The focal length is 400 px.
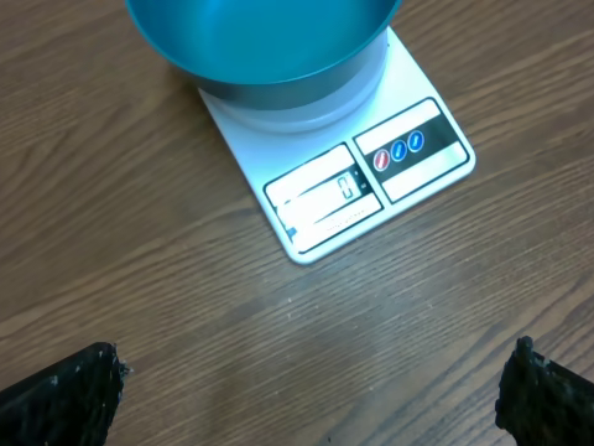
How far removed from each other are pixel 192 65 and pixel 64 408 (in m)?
0.243

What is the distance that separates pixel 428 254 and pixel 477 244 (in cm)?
3.6

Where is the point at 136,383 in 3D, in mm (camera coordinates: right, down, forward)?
(-109, 109, 278)

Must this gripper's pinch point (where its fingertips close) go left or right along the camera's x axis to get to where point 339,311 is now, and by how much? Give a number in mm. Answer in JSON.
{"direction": "right", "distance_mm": 26}

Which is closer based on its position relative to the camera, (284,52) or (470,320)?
(470,320)

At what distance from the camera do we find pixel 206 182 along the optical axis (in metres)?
0.310

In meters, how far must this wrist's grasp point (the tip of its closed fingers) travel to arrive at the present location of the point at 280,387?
0.191

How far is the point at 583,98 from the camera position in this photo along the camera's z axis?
0.300 metres

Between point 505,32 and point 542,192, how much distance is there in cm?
13.8

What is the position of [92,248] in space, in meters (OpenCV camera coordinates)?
(-0.151, 0.019, 0.305)

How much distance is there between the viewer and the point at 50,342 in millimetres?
290

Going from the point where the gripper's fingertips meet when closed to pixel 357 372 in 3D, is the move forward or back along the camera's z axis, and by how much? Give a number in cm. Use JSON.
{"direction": "forward", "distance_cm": 17.2}

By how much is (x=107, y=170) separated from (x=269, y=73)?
0.147 meters

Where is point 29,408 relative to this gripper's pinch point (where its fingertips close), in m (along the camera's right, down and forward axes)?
(-0.048, -0.003, -0.027)

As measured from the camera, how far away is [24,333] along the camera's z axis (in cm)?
29.3

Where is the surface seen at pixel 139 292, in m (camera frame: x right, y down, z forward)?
(-0.113, 0.050, 0.293)

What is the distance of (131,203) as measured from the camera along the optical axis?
0.311 metres

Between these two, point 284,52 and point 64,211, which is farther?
point 64,211

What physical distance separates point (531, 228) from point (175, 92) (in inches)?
11.56

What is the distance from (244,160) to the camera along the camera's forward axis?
0.940 feet

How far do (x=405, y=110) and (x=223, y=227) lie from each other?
15.7cm

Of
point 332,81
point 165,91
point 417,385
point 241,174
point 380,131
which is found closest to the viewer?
point 332,81

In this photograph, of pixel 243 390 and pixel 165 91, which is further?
pixel 165 91

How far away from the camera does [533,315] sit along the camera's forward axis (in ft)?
0.872

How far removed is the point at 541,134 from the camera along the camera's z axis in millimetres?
296

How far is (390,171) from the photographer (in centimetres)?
28.1

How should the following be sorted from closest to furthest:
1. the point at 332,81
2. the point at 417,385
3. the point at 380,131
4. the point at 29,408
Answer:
the point at 29,408 < the point at 332,81 < the point at 417,385 < the point at 380,131
